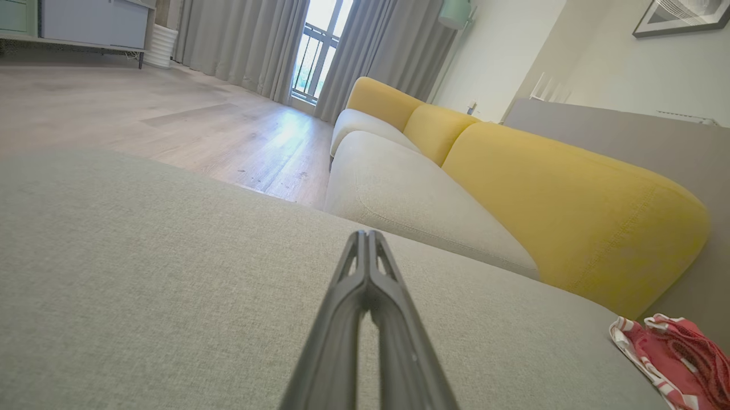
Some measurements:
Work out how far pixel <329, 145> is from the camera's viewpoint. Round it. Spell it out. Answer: eight feet
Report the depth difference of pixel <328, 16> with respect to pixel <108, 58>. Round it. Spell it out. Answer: four feet
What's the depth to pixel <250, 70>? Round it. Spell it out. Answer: eleven feet
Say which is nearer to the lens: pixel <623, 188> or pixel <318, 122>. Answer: pixel <623, 188>
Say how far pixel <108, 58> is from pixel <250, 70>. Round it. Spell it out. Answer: five feet
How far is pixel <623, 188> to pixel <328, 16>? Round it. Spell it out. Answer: twelve feet
